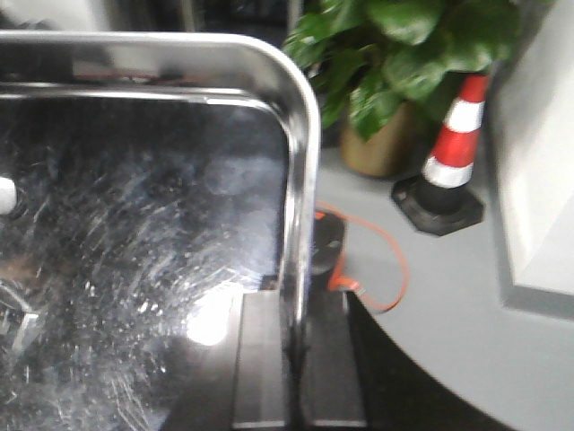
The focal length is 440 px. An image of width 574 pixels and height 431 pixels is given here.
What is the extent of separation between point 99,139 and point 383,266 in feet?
4.003

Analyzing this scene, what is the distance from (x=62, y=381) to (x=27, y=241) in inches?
2.26

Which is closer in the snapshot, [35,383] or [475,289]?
[35,383]

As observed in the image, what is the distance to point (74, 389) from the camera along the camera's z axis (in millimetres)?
165

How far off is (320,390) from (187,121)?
0.138 m

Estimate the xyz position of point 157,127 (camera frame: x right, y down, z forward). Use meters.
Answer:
(-0.056, -0.032, 0.192)

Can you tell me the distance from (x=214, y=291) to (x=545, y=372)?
1.252 m

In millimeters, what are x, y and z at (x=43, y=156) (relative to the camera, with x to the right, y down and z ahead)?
(-108, -20, 197)

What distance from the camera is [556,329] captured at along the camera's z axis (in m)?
1.219

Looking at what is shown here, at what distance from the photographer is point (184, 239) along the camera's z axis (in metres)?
0.170

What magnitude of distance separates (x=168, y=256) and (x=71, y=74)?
0.110 metres

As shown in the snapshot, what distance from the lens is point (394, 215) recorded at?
58.10 inches

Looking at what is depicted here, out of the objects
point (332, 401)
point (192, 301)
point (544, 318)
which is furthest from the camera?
point (544, 318)

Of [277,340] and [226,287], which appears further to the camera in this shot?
[226,287]

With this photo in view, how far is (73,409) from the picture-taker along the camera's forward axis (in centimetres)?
16.9

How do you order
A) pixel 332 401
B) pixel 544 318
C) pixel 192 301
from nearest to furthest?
pixel 332 401
pixel 192 301
pixel 544 318

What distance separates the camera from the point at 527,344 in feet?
3.870

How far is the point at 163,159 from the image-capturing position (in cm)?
18.1

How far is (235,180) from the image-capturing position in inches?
6.89

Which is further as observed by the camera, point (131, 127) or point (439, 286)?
point (439, 286)

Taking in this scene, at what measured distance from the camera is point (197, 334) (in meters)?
0.166

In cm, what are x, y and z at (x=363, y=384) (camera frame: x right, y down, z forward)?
(1.6, 3.8, 9.1)

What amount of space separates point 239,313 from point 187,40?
0.438 ft
